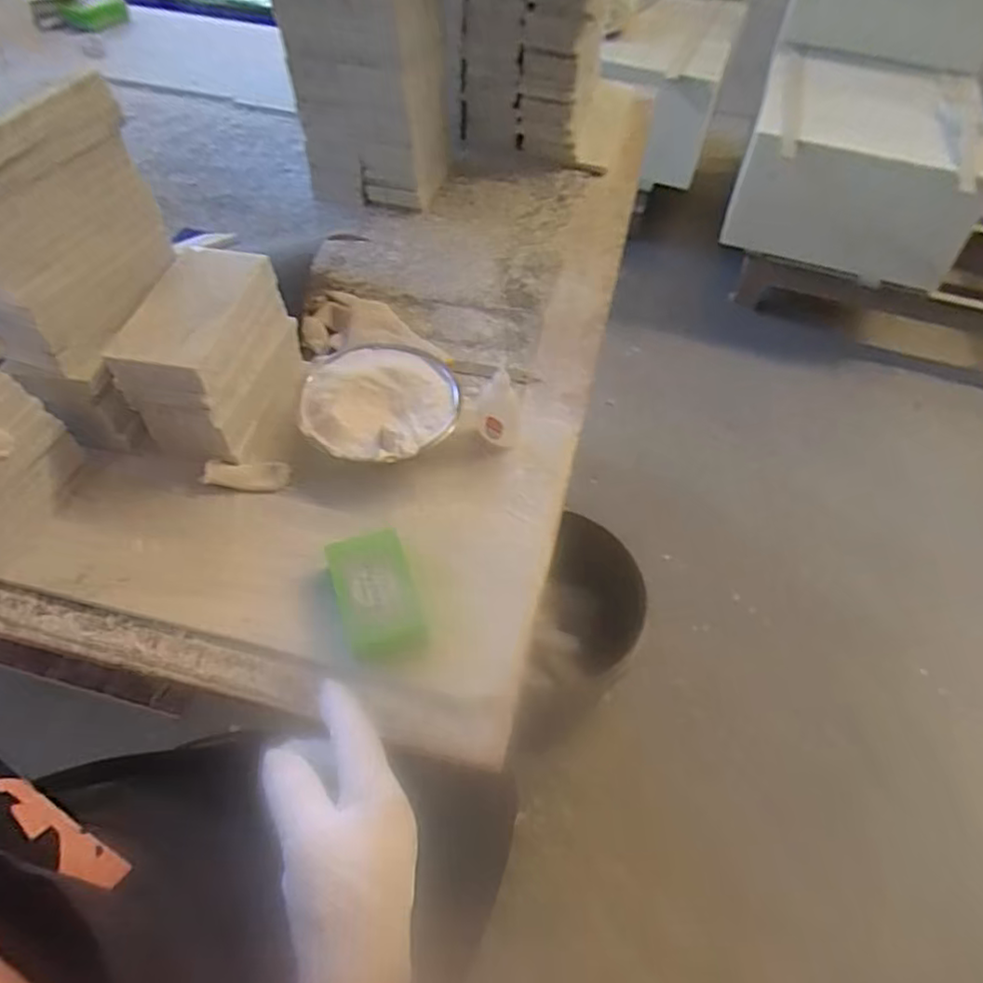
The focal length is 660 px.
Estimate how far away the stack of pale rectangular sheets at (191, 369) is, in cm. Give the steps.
Endpoints: (203, 249), (203, 462)
Actual span ≈ 18.6 cm
Span in the image = 462 − 249 = 213 px
Depth = focal length × actual span ÷ span in the image = 660 × 18.6 ÷ 213 = 57.6 cm
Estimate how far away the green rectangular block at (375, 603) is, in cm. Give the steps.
Endpoints: (360, 535), (393, 657)
Actual span ≈ 9.7 cm
Span in the image = √((393 − 360)² + (657 − 535)²) = 126 px
Depth = focal length × actual span ÷ span in the image = 660 × 9.7 ÷ 126 = 50.8 cm
